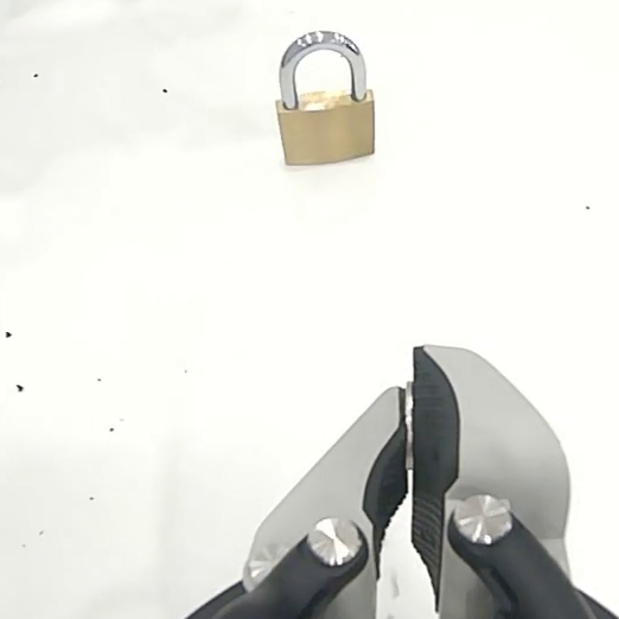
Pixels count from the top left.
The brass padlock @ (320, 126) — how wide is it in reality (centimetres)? 4.2
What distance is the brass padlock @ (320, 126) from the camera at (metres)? 0.258
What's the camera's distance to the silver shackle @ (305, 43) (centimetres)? 23.8
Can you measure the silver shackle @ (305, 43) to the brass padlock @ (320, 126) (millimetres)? 34
